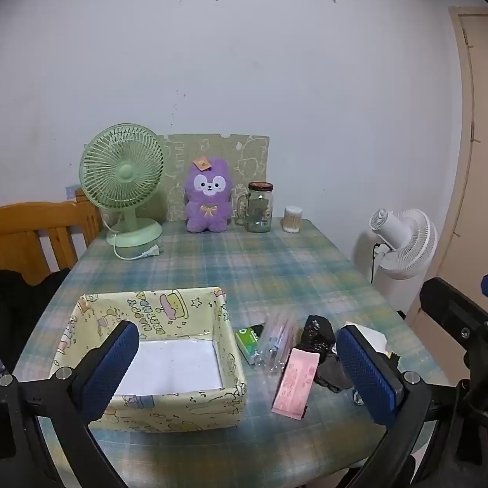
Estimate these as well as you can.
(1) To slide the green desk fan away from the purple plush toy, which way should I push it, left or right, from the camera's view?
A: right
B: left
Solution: B
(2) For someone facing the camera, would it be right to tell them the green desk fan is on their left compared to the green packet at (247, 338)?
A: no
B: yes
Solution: A
